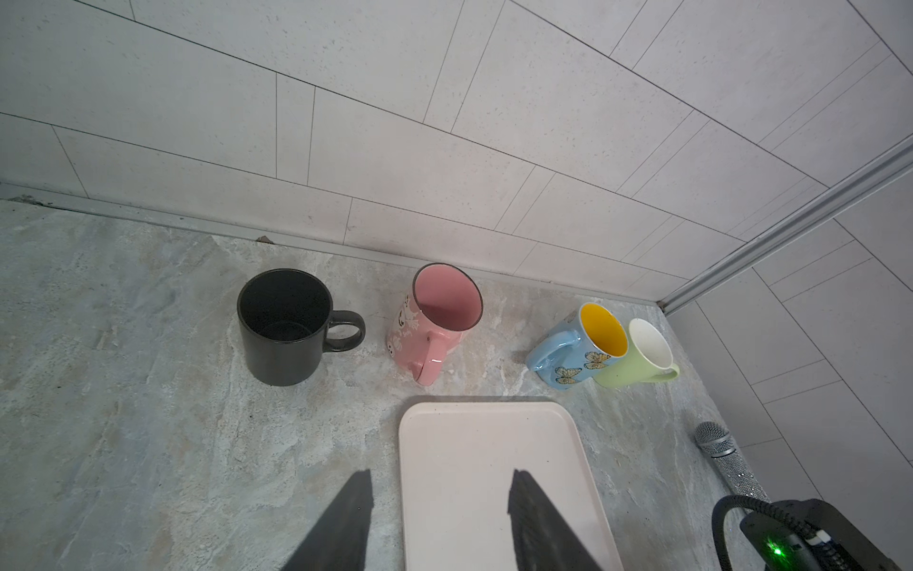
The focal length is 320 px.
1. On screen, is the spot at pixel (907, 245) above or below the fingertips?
Above.
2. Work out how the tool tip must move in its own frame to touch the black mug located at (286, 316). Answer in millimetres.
Left by 179 mm, then down by 93 mm, then forward by 256 mm.
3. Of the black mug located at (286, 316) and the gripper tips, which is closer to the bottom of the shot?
The gripper tips.
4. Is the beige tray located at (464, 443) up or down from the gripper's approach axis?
Down.
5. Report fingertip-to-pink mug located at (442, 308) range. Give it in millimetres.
Approximately 321 mm.
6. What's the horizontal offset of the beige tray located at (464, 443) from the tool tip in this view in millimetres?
Right by 25 mm.
